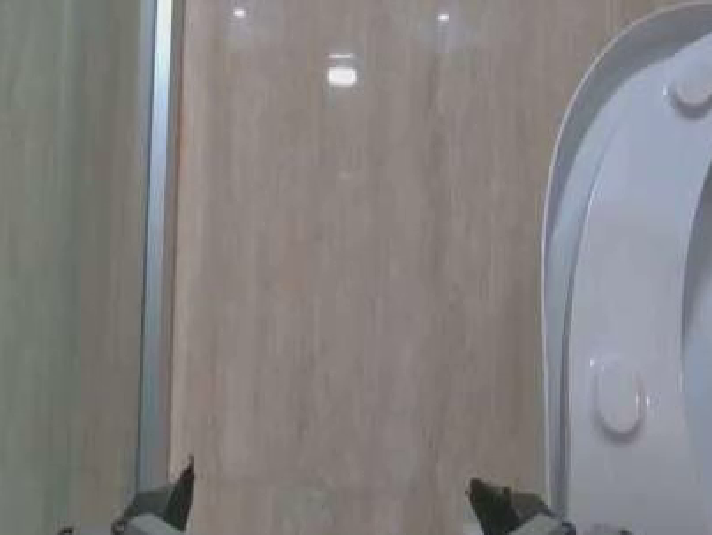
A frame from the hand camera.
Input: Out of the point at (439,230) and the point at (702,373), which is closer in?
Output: That would be the point at (702,373).
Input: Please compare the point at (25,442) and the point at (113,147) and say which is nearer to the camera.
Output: The point at (25,442) is nearer.
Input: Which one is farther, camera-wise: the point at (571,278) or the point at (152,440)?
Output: The point at (152,440) sits farther back.
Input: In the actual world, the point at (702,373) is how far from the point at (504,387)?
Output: roughly 10.7 inches
